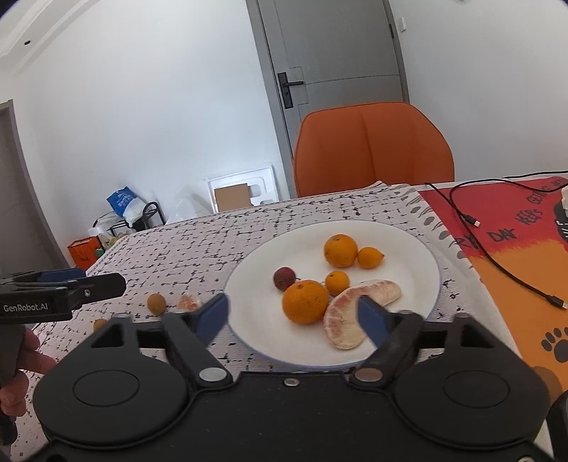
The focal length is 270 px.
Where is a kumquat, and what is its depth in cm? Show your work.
Position in the image: (370, 257)
Endpoints: (356, 258), (383, 258)
Size in pixels = 383 - 356 = 27 px
Real size ≈ 3.0 cm
Depth = focal length * real size / size in pixels = 270 * 3.0 / 27 = 30.0 cm
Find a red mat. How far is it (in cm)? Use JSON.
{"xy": [504, 227], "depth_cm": 29.8}
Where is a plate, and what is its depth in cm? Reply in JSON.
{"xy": [419, 256], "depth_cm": 23.9}
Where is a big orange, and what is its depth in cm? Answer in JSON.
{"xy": [305, 301], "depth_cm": 21.9}
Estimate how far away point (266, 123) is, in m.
1.573
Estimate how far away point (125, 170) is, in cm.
173.9
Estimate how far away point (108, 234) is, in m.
1.823
